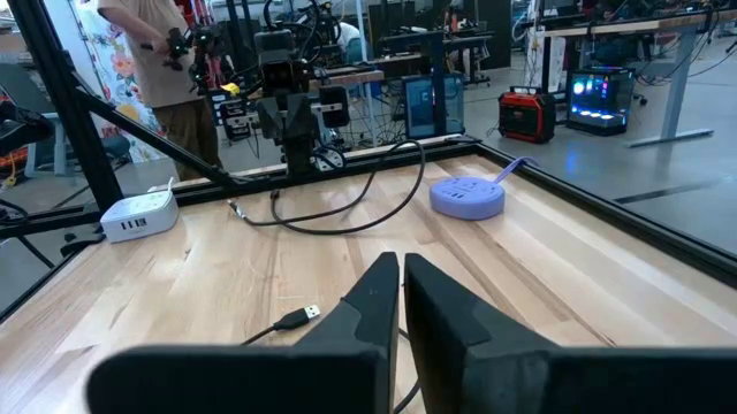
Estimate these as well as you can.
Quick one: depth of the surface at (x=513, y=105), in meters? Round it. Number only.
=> 3.08
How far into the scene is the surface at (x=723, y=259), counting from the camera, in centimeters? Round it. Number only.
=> 34
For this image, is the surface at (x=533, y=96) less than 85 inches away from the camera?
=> No.
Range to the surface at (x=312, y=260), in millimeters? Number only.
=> 473
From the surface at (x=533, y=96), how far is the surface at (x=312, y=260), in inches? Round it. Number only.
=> 117
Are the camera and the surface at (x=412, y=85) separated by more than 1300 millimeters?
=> Yes.
